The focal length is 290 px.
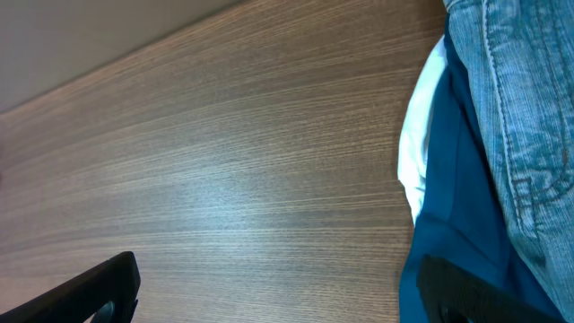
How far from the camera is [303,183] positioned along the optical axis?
0.853ft

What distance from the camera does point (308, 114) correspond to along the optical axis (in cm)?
26.3

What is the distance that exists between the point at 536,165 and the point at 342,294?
0.532 feet

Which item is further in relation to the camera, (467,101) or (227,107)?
(227,107)

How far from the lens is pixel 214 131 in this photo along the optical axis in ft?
1.00

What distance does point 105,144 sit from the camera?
38.1cm

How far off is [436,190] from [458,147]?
3.2cm

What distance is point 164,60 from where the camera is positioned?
13.62 inches

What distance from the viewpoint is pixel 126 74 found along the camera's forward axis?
37.3 cm

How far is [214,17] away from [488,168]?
29.5 cm

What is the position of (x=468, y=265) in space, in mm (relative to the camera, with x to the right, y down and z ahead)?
(116, 66, 181)

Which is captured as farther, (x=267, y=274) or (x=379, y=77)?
(x=267, y=274)

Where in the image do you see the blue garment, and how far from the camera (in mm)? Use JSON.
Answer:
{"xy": [449, 242], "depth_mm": 192}

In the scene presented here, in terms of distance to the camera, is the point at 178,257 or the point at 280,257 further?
the point at 178,257

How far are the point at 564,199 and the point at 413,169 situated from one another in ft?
0.27

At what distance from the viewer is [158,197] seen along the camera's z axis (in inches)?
13.11

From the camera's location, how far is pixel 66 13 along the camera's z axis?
28.7 cm

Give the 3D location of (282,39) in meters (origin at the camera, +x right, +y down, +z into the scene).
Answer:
(-0.001, -0.116, 0.280)
